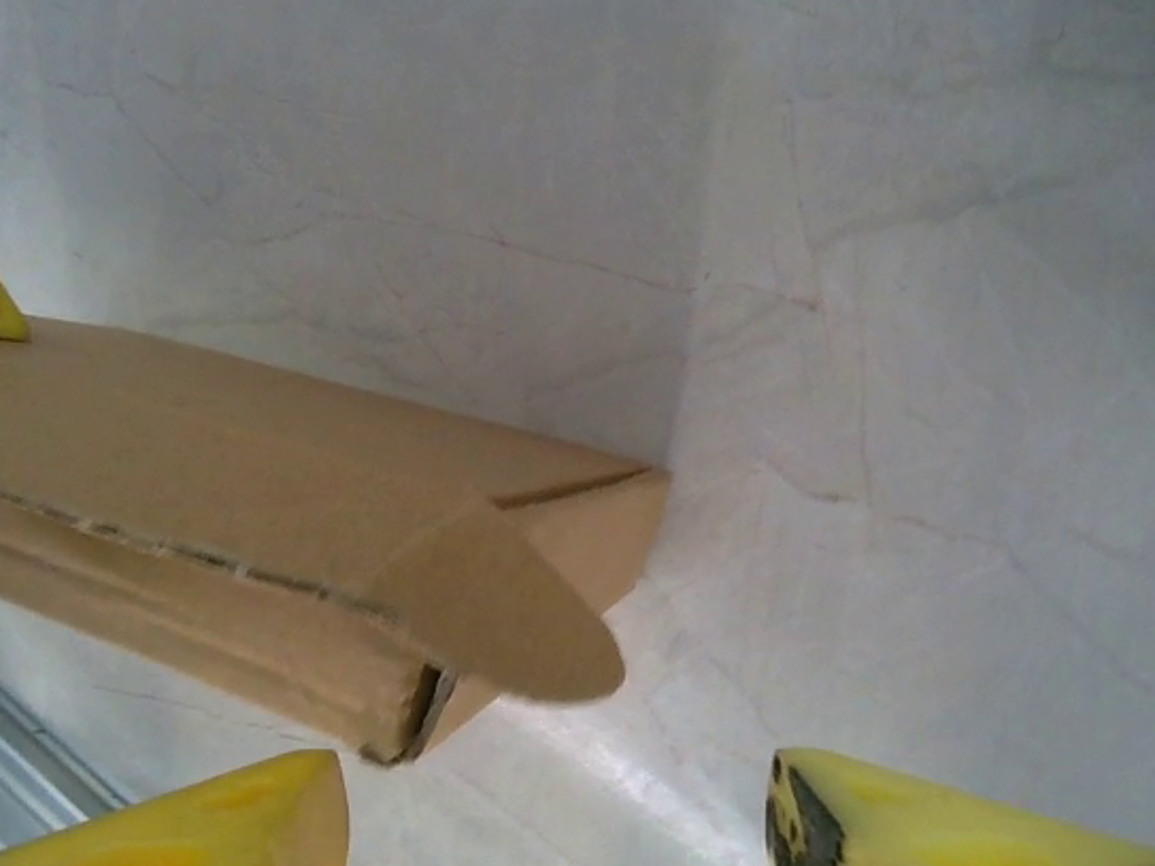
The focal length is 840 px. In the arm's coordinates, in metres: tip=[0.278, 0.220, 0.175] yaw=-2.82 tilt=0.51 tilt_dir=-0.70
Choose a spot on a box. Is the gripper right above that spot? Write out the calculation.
Box: pixel (430, 588)
Where the gripper would land: (704, 581)
Error right in the image ≈ -0.017 m
Error up in the image ≈ 0.022 m
Image right, in the arm's axes = (cos(yaw), sin(yaw)) = (cos(-2.82), sin(-2.82)) = (-0.949, -0.316)
Image up, in the arm's axes = (-sin(yaw), cos(yaw)) = (0.316, -0.949)
Move = error right * image right + error up * image up = -0.017 * (-0.949, -0.316) + 0.022 * (0.316, -0.949) = (0.023, -0.016) m
Goal = tip + move = (0.278, 0.220) + (0.023, -0.016) = (0.301, 0.204) m
Distance to move = sqrt(0.023^2 + (-0.016)^2) = 0.028 m
Lined up (within 0.02 m)? 0.028 >= 0.02, so no
